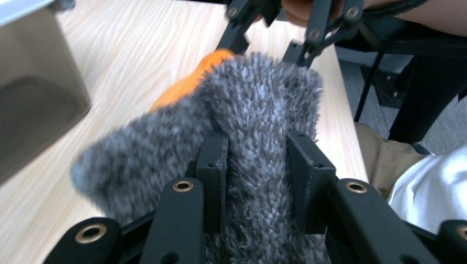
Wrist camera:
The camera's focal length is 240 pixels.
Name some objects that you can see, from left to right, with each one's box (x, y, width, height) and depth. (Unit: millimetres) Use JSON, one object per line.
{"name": "gray plastic bin", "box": [0, 0, 90, 184], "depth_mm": 208}
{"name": "black chair", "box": [337, 18, 130, 125], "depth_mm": 372}

